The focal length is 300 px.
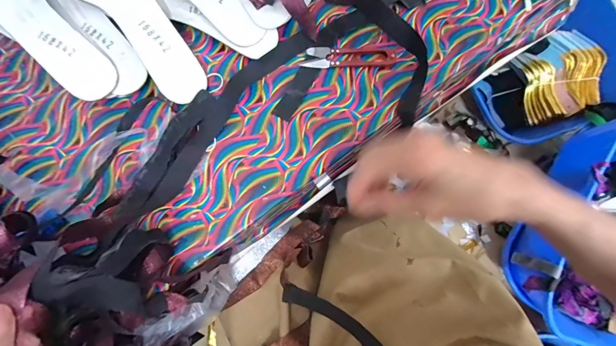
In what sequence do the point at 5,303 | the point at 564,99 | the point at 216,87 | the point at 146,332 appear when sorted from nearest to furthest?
the point at 5,303 < the point at 146,332 < the point at 216,87 < the point at 564,99

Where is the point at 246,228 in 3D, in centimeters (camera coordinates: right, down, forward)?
(-6.8, 6.0, 32.9)

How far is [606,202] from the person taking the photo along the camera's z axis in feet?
2.409

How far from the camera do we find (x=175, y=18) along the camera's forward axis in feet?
1.191

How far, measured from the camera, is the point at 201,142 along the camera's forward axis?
34.3 centimetres

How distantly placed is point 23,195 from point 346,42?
0.405 meters

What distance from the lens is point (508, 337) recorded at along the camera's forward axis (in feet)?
1.094

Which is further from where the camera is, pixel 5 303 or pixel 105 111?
pixel 105 111

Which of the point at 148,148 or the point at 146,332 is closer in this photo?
the point at 146,332

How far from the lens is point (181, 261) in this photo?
32.4cm

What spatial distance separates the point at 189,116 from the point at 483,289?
0.432 m

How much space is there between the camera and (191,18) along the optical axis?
356 millimetres

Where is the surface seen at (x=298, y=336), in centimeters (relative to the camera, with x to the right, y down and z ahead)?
(-1.2, 20.7, 37.9)

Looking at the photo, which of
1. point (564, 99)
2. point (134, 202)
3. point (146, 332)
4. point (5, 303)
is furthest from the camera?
point (564, 99)

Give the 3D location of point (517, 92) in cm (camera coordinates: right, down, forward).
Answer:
(68.1, -26.3, 97.7)

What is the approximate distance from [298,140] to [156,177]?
162 millimetres

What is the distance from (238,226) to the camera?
12.90 inches

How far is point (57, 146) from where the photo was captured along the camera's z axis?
13.82 inches

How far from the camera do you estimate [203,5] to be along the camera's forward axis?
0.349 m

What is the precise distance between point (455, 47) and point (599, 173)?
55.8 cm

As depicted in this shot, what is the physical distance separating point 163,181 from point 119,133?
0.255 feet

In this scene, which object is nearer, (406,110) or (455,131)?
(406,110)

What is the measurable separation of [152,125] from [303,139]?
0.178m
